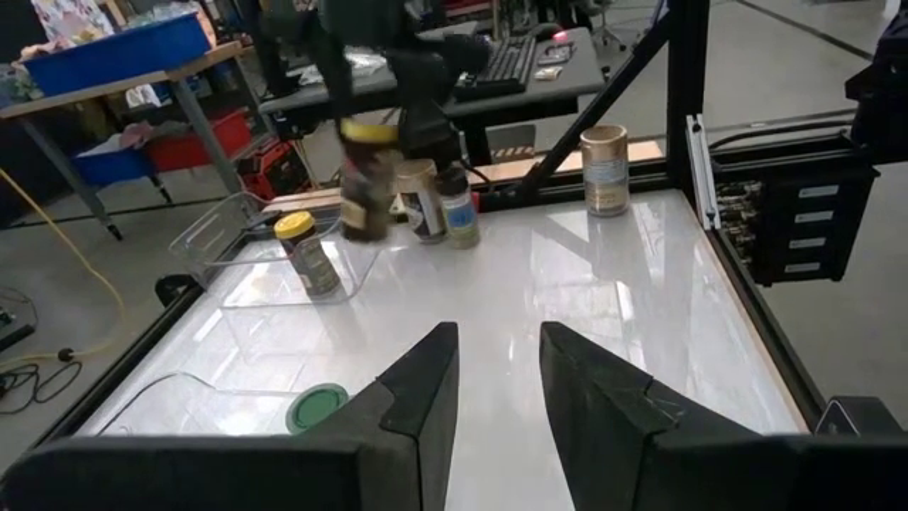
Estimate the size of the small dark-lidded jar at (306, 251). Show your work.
Actual span ≈ 11.6 cm
Edge pixels: (288, 214), (327, 293)
Span in pixels = √((327 - 288)² + (293 - 214)²) = 88 px
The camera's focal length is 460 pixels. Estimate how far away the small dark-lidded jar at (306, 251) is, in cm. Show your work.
Distance from the camera = focal length × actual span / span in pixels = 460 × 11.6 / 88 = 60.6 cm
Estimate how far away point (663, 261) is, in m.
0.535
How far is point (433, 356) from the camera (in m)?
0.085
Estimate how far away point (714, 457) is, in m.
0.045
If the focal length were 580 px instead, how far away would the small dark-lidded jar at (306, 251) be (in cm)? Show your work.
Distance from the camera = focal length × actual span / span in pixels = 580 × 11.6 / 88 = 76.5 cm
